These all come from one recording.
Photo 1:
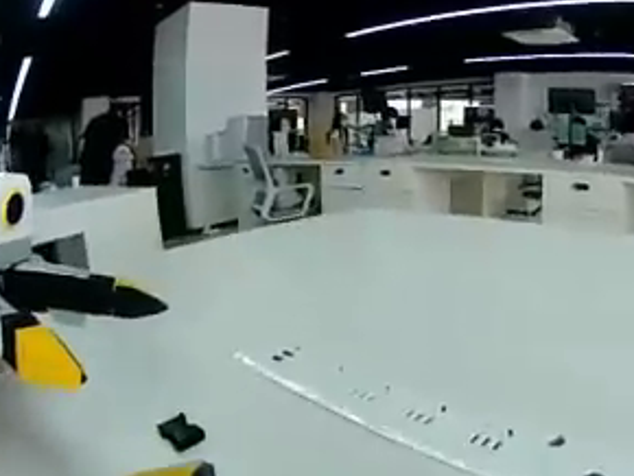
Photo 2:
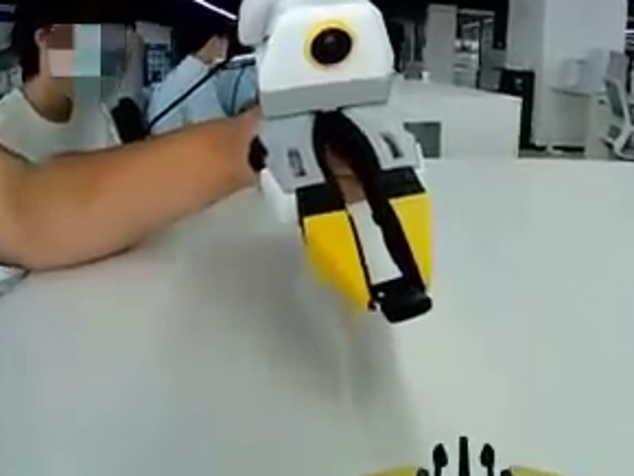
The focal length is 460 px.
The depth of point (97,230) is 0.38 metres.
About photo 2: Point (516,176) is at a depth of 0.57 metres.
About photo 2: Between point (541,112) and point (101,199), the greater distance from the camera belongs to point (541,112).
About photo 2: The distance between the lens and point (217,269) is 0.36 metres.
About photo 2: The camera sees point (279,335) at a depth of 0.26 metres.
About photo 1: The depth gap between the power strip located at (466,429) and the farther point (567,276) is 0.22 metres.
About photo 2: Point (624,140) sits 2.60 metres from the camera.
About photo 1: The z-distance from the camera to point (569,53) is 4.03 metres.
